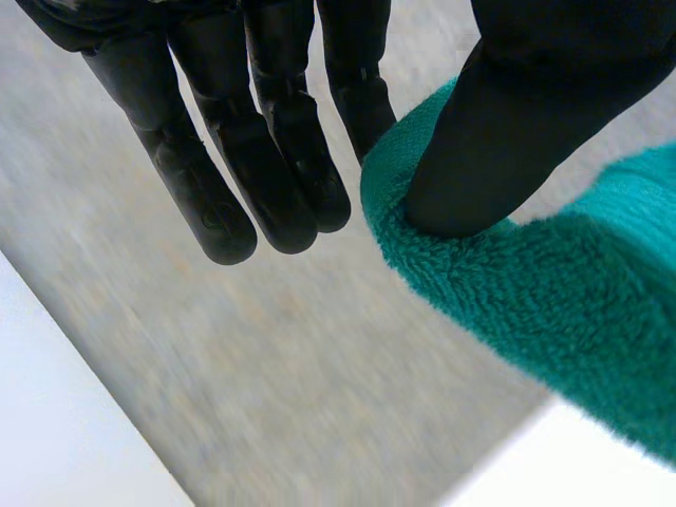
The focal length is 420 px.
The estimated depth of the surface at (x=351, y=225) from the camera is 71 cm.
Relative to the camera, the surface at (x=540, y=429) sits at a depth of 64 cm.
Comparing how far the surface at (x=80, y=425) and the surface at (x=317, y=486) are from the camera, the farther is the surface at (x=317, y=486).
